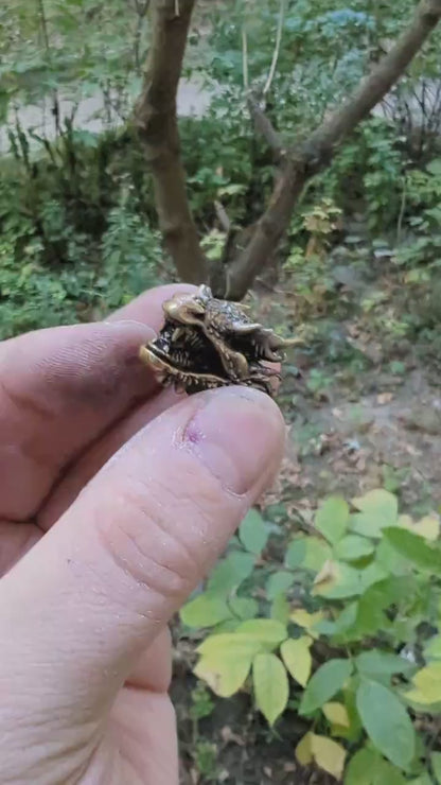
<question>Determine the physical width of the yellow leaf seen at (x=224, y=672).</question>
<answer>approx. 41 millimetres</answer>
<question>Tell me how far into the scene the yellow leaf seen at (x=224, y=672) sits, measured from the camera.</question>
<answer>approx. 1132 millimetres</answer>
